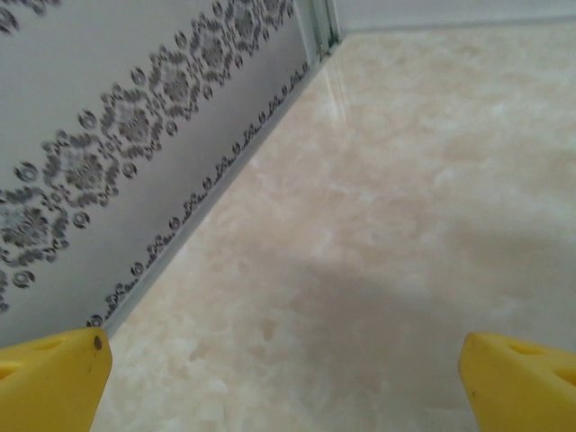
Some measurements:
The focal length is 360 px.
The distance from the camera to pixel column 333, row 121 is 0.340m.
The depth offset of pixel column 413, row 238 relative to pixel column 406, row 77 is -0.116m.
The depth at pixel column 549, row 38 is 0.321m.
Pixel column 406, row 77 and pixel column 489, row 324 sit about 0.256m from each other.
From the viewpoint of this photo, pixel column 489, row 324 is 0.187m away.
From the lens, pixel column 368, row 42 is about 0.416m away.
